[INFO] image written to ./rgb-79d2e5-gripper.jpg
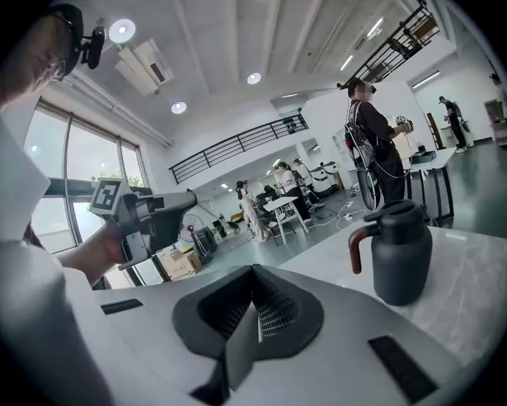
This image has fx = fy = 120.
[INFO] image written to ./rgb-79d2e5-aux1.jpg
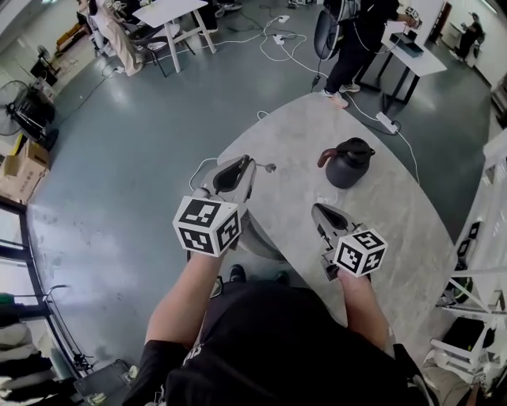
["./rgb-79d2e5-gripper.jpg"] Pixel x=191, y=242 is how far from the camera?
~11.6 ft
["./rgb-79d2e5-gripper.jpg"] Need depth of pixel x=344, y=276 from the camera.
~1.0 ft
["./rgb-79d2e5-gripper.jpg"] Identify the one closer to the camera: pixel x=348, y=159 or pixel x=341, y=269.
Pixel x=341, y=269
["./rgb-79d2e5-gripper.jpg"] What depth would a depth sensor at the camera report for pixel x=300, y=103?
~19.2 ft
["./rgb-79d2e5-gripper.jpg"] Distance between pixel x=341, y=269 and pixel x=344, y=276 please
~0.1 ft
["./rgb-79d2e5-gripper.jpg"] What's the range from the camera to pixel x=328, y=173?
~12.3 ft
